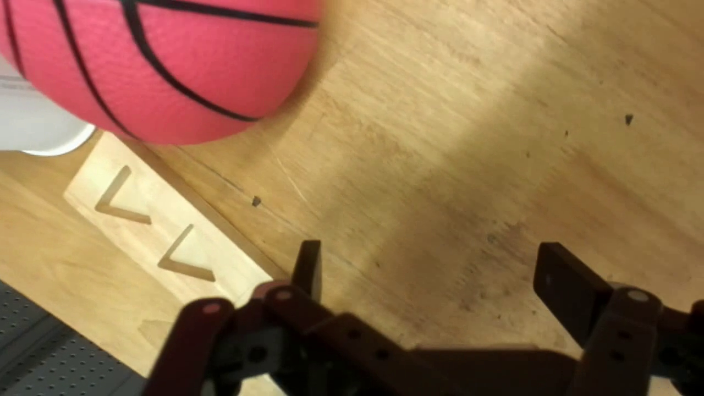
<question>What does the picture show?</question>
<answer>A robot gripper is over a wooden surface with a pink ball with black lines, a white object and a light wooden piece with triangular cutouts.</answer>
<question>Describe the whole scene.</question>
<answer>A dark two-fingered gripper reaches over a worn wooden surface with small dark specks on it. A pink ball with black lines sits at the top left, near a partly visible white object and a pale wooden piece with triangular cutouts. A dark grey perforated surface shows in the bottom left corner.</answer>
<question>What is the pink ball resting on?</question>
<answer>The pink ball is on the wooden surface.</answer>
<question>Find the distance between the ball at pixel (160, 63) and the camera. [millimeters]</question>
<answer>132</answer>
